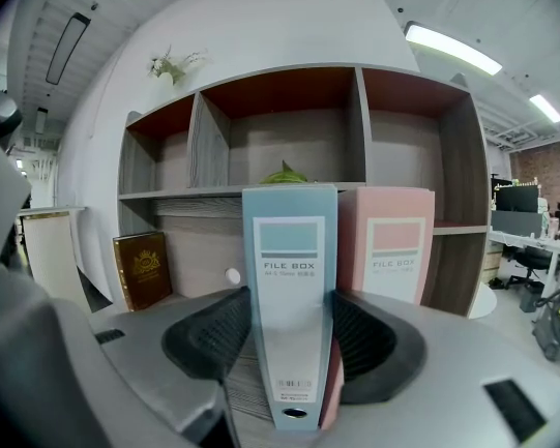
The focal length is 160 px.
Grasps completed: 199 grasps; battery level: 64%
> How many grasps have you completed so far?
I have completed 199 grasps.
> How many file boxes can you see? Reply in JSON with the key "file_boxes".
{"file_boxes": 2}
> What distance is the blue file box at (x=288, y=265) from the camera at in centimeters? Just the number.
9.0
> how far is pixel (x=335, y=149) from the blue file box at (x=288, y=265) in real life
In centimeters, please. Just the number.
31.7
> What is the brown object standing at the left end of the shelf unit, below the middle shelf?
It is a brown book-like item with a gold crest and border on its front.
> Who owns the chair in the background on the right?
I can't tell who owns the chair from the photo.
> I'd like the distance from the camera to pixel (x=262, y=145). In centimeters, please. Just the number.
35.4
